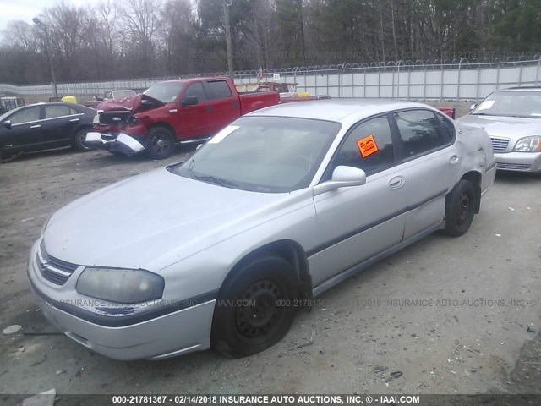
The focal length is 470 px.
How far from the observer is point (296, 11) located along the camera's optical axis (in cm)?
5331

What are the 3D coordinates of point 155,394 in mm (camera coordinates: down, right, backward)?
(1151, -689, -2820)

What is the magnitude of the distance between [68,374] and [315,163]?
2227 millimetres

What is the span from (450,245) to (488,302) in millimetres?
1235

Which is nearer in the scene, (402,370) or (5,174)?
(402,370)

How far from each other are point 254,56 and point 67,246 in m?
55.5

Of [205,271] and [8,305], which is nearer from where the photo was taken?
[205,271]

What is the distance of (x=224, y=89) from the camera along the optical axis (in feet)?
37.5

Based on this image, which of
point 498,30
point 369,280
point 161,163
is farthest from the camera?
point 498,30

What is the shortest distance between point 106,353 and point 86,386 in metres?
0.42

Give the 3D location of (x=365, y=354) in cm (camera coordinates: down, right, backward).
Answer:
(102, 64, -314)

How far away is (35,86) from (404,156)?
6835 cm

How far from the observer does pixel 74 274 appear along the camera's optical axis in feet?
9.07

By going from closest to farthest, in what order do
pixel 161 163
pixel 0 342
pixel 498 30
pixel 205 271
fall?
1. pixel 205 271
2. pixel 0 342
3. pixel 161 163
4. pixel 498 30

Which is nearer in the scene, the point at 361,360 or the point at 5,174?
the point at 361,360

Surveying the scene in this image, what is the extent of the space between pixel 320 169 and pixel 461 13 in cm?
4294

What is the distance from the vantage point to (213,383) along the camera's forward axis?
9.48 ft

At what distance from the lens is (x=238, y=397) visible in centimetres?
277

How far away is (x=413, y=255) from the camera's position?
4.77m

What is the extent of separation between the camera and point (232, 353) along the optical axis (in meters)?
3.02

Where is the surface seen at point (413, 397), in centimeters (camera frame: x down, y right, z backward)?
(114, 84, -275)

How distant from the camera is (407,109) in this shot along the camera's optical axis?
179 inches

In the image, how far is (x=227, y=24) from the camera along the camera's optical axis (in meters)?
22.6
